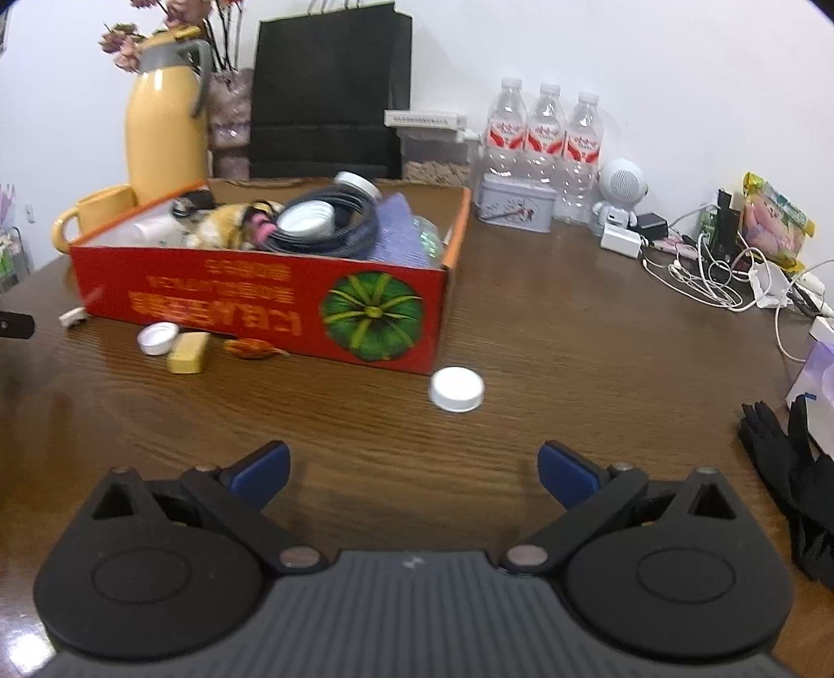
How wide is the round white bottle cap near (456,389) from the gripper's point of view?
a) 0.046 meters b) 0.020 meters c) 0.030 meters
c

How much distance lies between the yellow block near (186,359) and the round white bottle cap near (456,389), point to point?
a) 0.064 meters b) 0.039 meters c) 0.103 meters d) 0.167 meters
d

